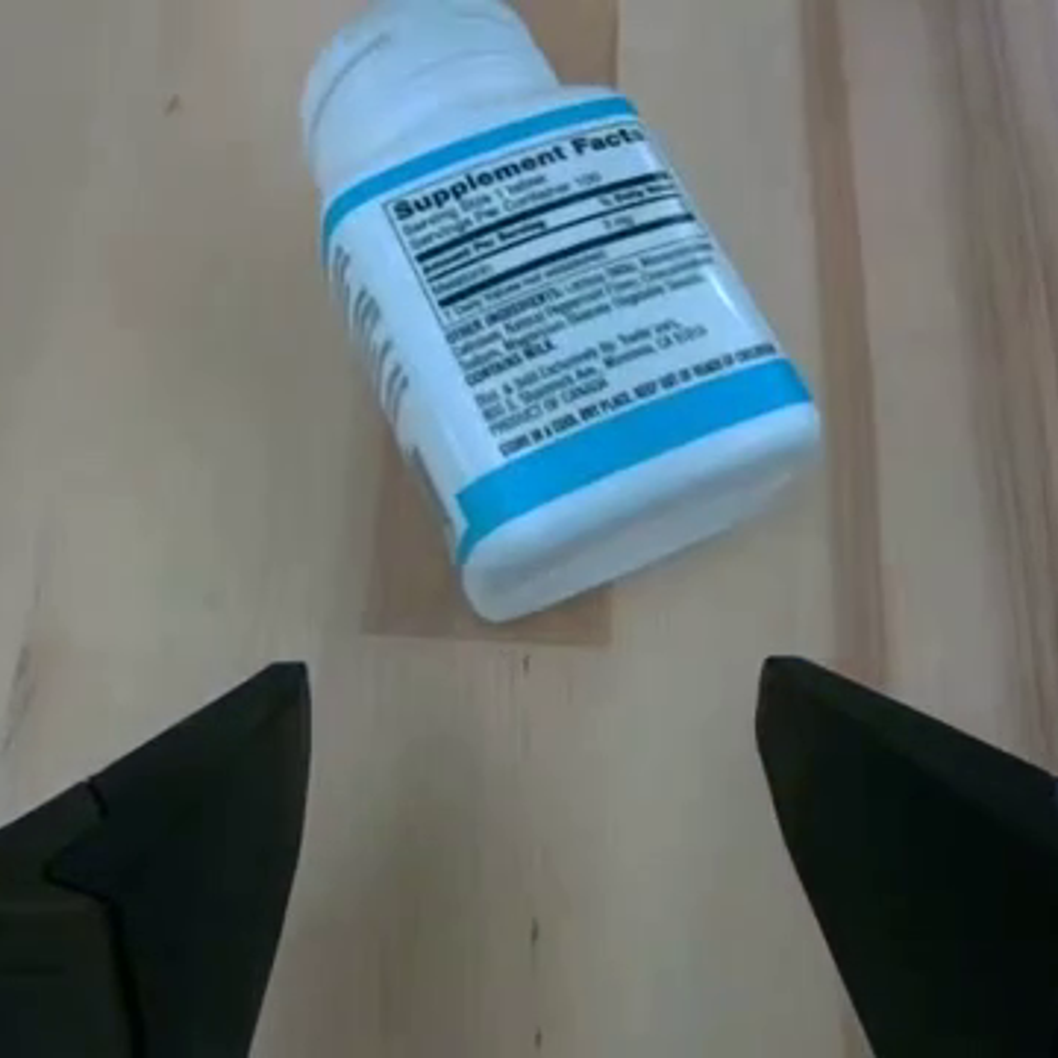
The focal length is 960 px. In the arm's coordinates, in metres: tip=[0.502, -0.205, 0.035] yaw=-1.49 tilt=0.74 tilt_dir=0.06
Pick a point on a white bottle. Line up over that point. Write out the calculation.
White bottle: at (592, 392)
Where the gripper would land: (514, 752)
Gap right in the image: about 0.008 m
Gap up in the image: about 0.034 m
Image right, in the arm's axes = (cos(yaw), sin(yaw)) = (cos(-1.49), sin(-1.49)) = (0.081, -0.997)
Image up, in the arm's axes = (-sin(yaw), cos(yaw)) = (0.997, 0.081)
Move = gap right * image right + gap up * image up = 0.008 * (0.081, -0.997) + 0.034 * (0.997, 0.081) = (0.035, -0.005) m
Goal = tip + move = (0.502, -0.205) + (0.035, -0.005) = (0.537, -0.210) m
Length of the move = sqrt(0.035^2 + (-0.005)^2) = 0.035 m
Lined up to begin with (within 0.02 m)? 0.035 >= 0.02, so no
